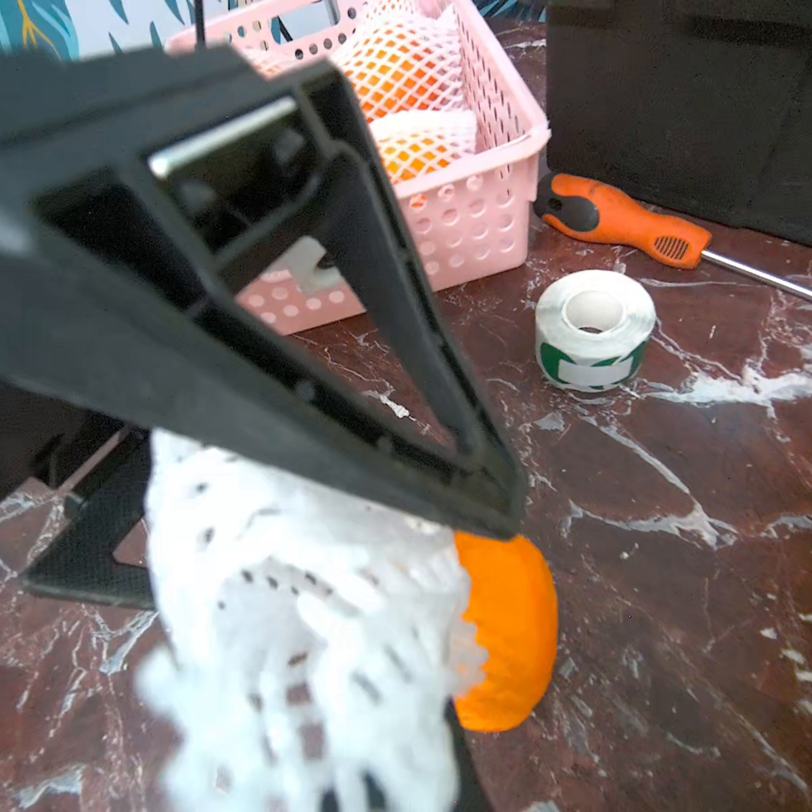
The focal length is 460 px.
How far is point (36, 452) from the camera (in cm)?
8.1
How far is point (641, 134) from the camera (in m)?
0.26
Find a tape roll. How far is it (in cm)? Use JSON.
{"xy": [594, 308], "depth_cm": 22.8}
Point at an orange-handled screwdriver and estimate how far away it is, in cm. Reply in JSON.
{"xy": [580, 207], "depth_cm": 26.6}
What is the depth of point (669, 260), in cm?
25.3
